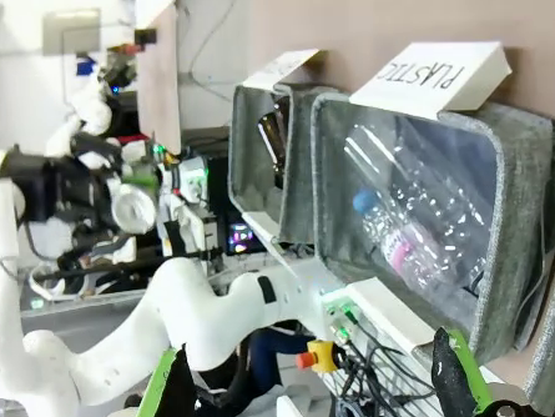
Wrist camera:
depth order point [215, 165] vs point [18, 167] - farther: Point [215, 165]
depth order point [30, 174] vs point [160, 142] - farther: Point [160, 142]
depth order point [45, 26] vs point [80, 145] - farther: Point [45, 26]
point [413, 104] camera distance: 14.1 in
Distance (point [30, 174], point [80, 145]): 2.6 in
estimated 3D distance, point [413, 104] to point [18, 167]: 15.9 in
point [45, 26] / point [160, 142] distance: 151.6 in
